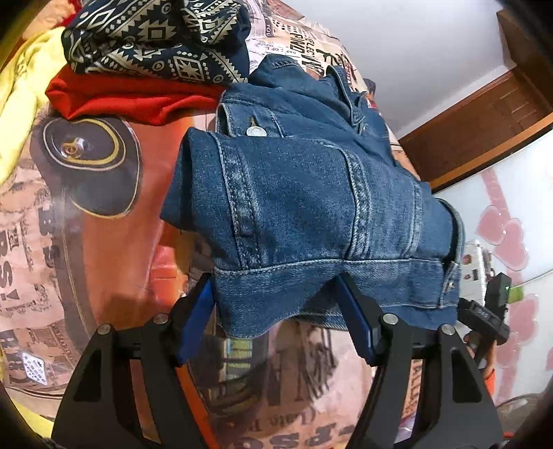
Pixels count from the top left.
1. What depth would a depth sensor at the camera report for the spot at pixel 221,248? No need to be exact.
89 millimeters
2. Compute the depth of the spot at pixel 208,129 in camera coordinates. No need to be exact.
214 millimeters
3. Is the spot at pixel 185,149 nearer the camera than the spot at pixel 315,67, or is it the reverse?
the spot at pixel 185,149
4. Which of the spot at pixel 231,282 and the spot at pixel 105,230 is the camera farther from?
the spot at pixel 105,230
5. The spot at pixel 412,215 is how far from the camera? No need to be exact.
126 millimeters
